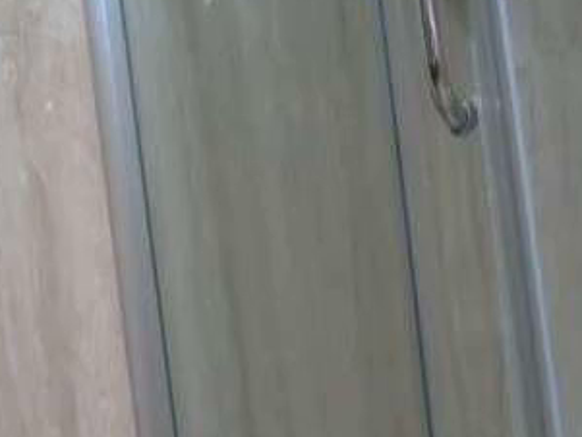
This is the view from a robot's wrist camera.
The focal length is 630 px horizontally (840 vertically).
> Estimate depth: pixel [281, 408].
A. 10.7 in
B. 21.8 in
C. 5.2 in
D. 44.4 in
B
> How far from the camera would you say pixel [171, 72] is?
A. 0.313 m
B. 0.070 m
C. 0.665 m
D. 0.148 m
C
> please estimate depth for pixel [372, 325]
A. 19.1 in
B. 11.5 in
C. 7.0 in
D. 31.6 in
A
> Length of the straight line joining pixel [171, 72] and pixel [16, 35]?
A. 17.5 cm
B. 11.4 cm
A
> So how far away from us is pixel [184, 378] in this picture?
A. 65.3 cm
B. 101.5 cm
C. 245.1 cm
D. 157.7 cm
A
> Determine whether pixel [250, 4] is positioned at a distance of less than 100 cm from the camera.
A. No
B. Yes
B
